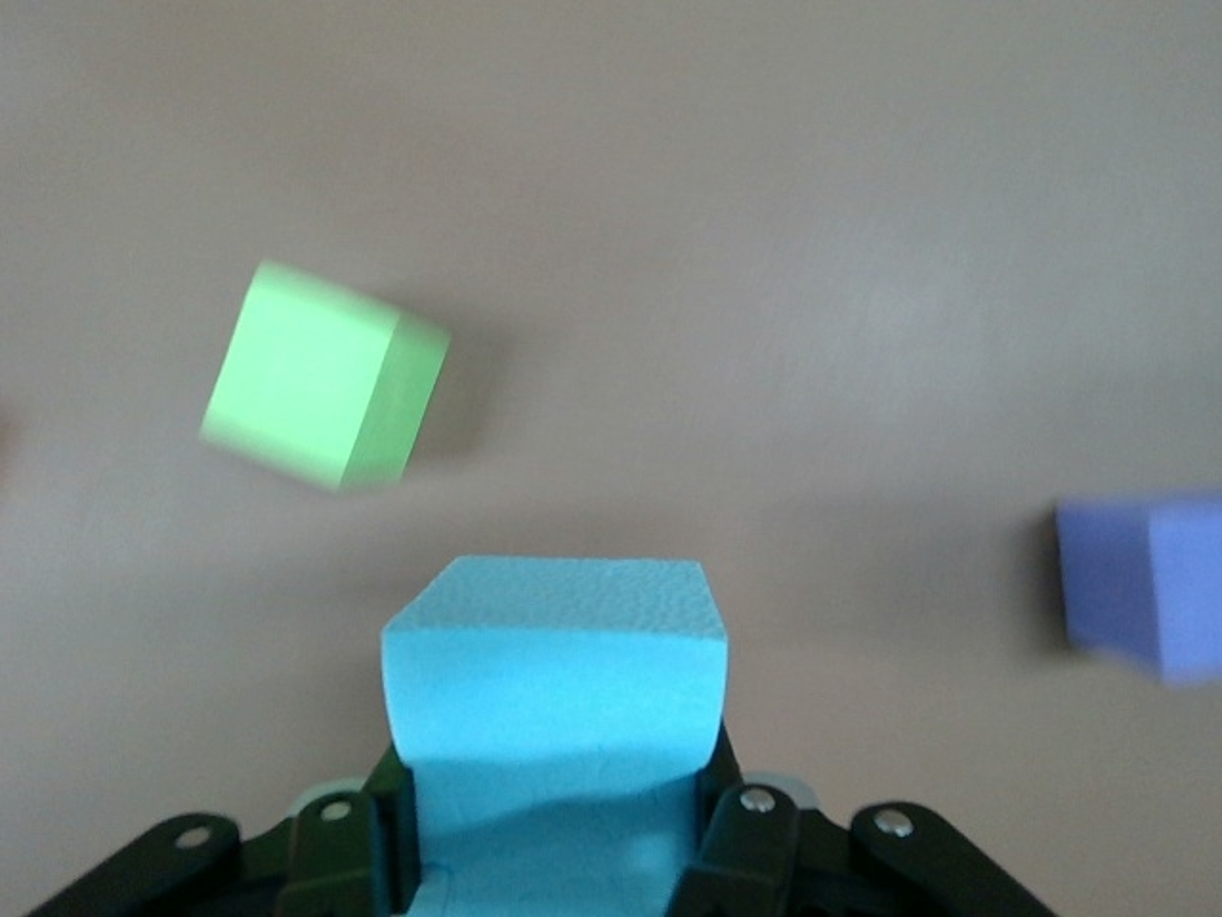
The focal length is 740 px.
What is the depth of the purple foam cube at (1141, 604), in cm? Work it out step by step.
Real size ≈ 6.3 cm
Endpoints: (1137, 500), (1144, 670)
Size in the image = √((1144 - 1137)² + (670 - 500)²) = 170 px
Depth = focal length × real size / size in the image = 740 × 6.3 / 170 = 27.4 cm
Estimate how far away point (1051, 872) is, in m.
0.322
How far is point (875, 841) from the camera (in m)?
0.103
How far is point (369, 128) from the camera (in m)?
0.336
